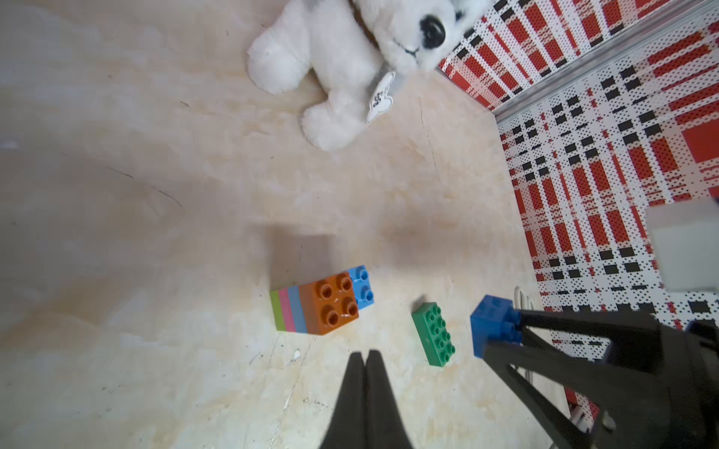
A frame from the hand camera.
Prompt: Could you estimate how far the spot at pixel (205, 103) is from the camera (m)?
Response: 0.221 meters

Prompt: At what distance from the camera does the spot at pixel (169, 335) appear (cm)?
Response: 17.0 centimeters

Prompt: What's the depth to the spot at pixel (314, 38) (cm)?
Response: 22.6 centimeters

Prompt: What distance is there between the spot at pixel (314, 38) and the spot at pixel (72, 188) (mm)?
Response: 204 millimeters

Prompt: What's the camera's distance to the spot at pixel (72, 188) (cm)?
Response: 15.8 centimeters

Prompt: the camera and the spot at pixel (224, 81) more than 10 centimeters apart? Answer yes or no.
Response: Yes

